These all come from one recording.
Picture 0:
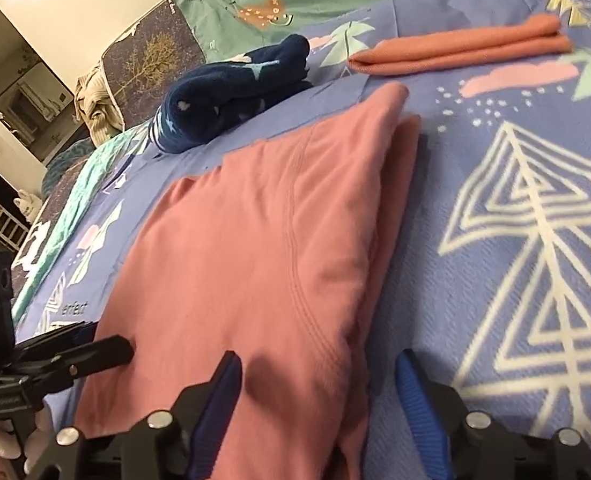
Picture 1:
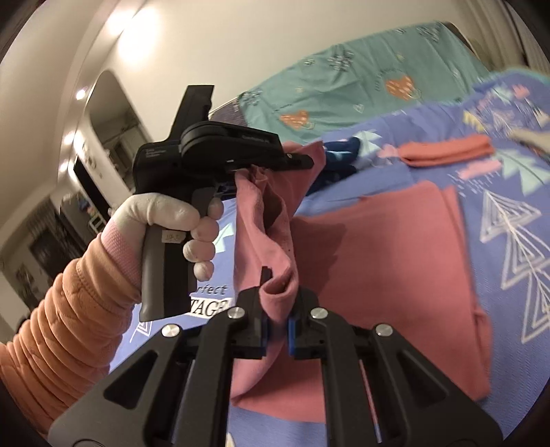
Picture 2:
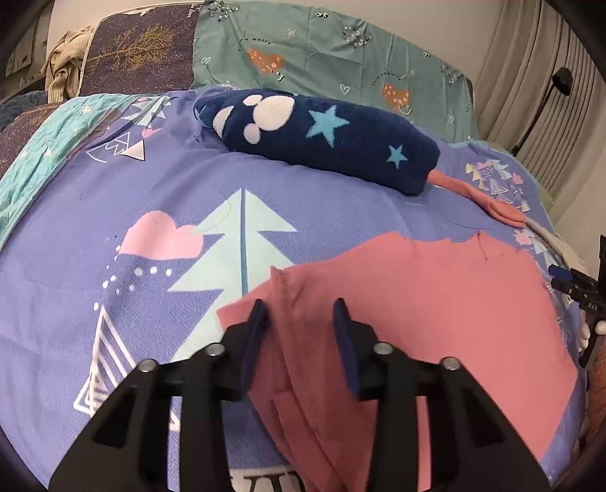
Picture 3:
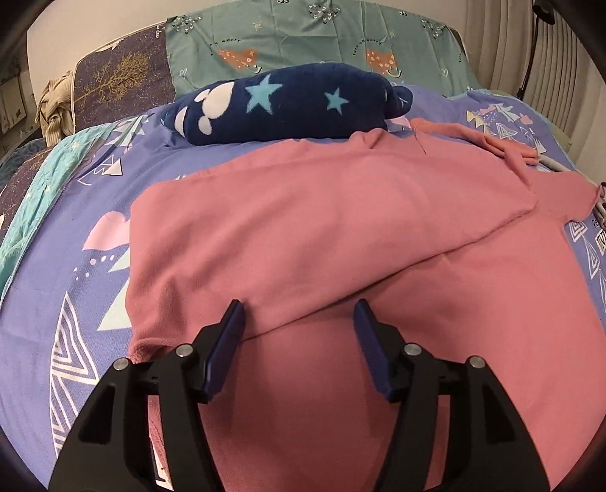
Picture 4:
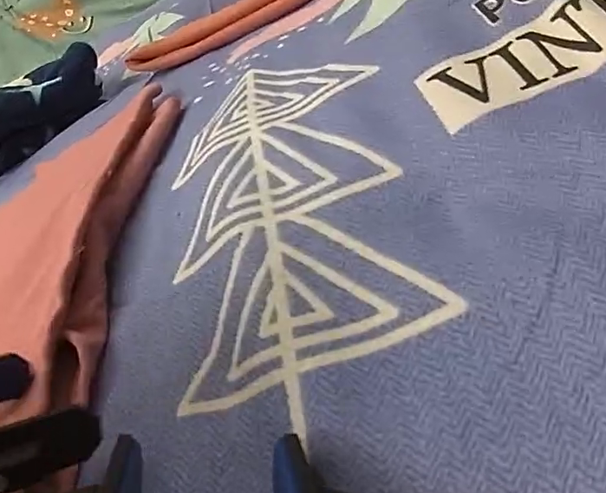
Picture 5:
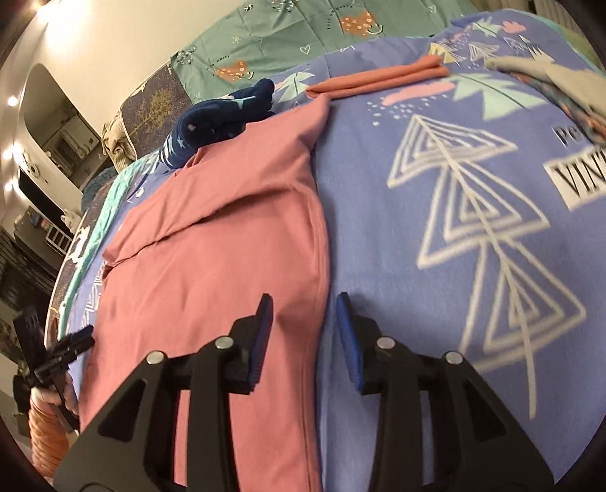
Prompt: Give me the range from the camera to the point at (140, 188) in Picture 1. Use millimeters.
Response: approximately 136 mm

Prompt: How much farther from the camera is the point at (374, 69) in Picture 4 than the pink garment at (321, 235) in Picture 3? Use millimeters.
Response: 66 mm

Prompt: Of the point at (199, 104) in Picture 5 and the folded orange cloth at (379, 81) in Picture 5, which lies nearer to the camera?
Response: the folded orange cloth at (379, 81) in Picture 5

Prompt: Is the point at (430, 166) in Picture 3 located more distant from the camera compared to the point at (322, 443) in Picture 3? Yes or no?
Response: yes

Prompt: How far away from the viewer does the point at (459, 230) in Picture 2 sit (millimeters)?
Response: approximately 256 mm

